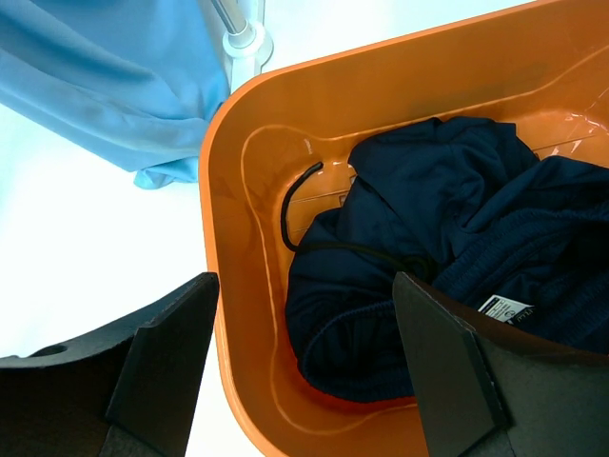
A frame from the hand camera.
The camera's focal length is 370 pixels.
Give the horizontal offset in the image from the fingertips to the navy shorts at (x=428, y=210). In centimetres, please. Probably 10.3 centimetres right.
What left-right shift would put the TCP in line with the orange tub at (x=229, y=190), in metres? Should be 0.059 metres left.
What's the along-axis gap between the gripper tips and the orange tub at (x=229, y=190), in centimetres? 13.1 centimetres or so.
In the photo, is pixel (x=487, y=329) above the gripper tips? No.
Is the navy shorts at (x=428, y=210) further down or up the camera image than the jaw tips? The navy shorts at (x=428, y=210) is further up in the camera image.
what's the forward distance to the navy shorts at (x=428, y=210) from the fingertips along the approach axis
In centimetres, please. 13.3 centimetres from the fingertips.
